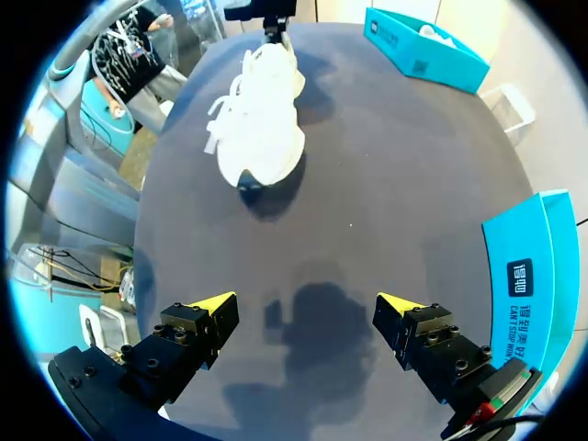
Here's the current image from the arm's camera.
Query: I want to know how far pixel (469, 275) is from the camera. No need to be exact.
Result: 22 centimeters.
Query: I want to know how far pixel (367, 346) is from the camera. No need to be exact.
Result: 21 centimeters.
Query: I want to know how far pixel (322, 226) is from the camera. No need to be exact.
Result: 25 centimeters.
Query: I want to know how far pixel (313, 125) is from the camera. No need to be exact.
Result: 30 centimeters.
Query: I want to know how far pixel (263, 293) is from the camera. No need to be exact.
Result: 23 centimeters.
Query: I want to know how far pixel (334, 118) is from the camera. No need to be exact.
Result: 30 centimeters.
